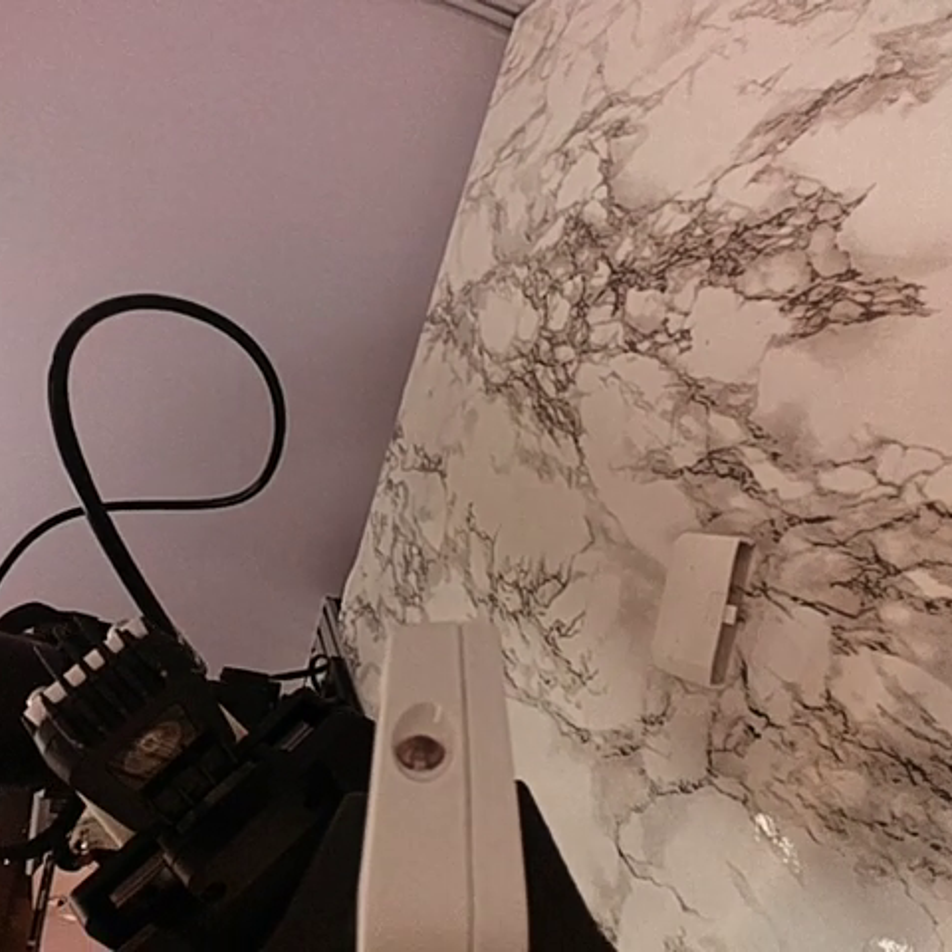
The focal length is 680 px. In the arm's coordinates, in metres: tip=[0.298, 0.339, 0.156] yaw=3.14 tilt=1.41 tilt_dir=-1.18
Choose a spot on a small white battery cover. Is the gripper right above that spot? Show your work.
Small white battery cover: pixel (705, 605)
Where the gripper would land: (919, 786)
Gap right in the picture: about -0.056 m
Gap up in the picture: about 0.087 m
Picture right, in the arm's axes = (cos(yaw), sin(yaw)) = (cos(3.14), sin(3.14)) = (-1.000, 0.002)
Picture up, in the arm's axes = (-sin(yaw), cos(yaw)) = (-0.002, -1.000)
Move = gap right * picture right + gap up * picture up = -0.056 * (-1.000, 0.002) + 0.087 * (-0.002, -1.000) = (0.056, -0.087) m
New position = tip + move = (0.298, 0.339) + (0.056, -0.087) = (0.354, 0.252) m
Length of the move = sqrt(0.056^2 + (-0.087)^2) = 0.103 m
Lined up (within 0.02 m)? 0.103 >= 0.02, so no
